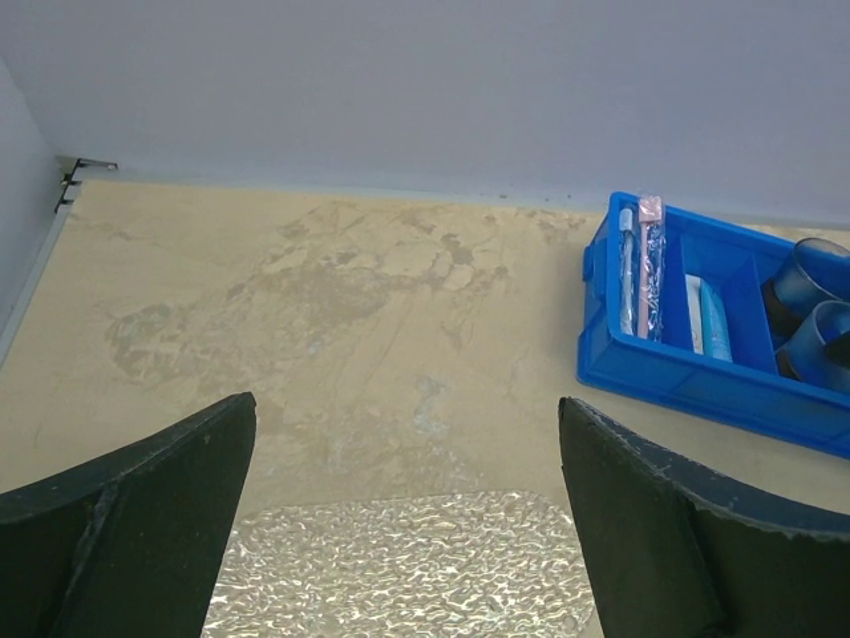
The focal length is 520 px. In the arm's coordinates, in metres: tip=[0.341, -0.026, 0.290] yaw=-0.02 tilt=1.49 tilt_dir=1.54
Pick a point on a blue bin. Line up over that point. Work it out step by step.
Blue bin: pixel (745, 392)
Where the gripper would land: (360, 591)
Error right in the picture ≈ 0.325 m
Error up in the picture ≈ 0.157 m
Picture right, in the arm's axes = (cos(yaw), sin(yaw)) = (cos(-0.02), sin(-0.02)) = (1.000, -0.020)
Picture up, in the arm's axes = (-sin(yaw), cos(yaw)) = (0.020, 1.000)
Move = error right × picture right + error up × picture up = 0.325 × (1.000, -0.020) + 0.157 × (0.020, 1.000) = (0.328, 0.150) m
Target = tip + move = (0.341, -0.026) + (0.328, 0.150) = (0.669, 0.124) m
Length of the move = √(0.328² + 0.150²) = 0.361 m
Lined up to begin with (within 0.02 m)? 0.361 ≥ 0.02, so no
